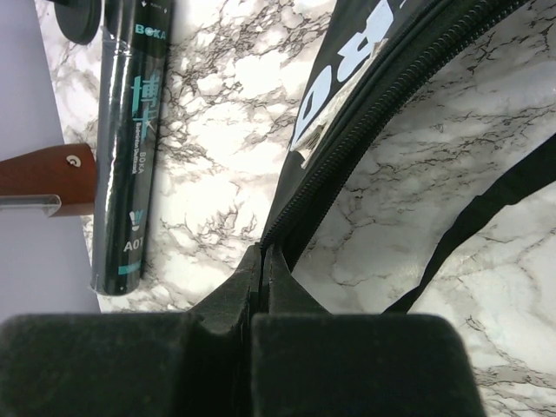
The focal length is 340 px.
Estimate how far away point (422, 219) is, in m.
0.27
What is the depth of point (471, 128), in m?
0.24
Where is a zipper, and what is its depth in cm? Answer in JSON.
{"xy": [481, 17], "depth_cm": 9.2}
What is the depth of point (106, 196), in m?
0.43
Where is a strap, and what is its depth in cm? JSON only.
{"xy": [533, 173], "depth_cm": 22.2}
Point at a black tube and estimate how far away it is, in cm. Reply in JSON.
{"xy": [135, 23], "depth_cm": 35.1}
